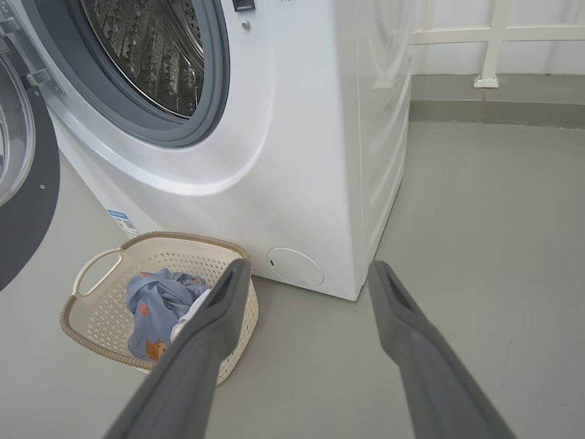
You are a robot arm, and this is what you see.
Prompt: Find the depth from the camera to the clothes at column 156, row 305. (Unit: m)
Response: ~0.476 m.

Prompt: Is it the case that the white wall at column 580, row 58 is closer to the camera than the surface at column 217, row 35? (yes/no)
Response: No.

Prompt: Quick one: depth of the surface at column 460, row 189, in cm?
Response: ~68.5 cm.

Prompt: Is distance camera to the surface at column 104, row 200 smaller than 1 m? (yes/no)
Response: Yes.

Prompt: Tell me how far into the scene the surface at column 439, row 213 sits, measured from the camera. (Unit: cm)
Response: ~64.3 cm.

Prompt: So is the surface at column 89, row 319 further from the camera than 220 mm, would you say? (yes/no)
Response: Yes.

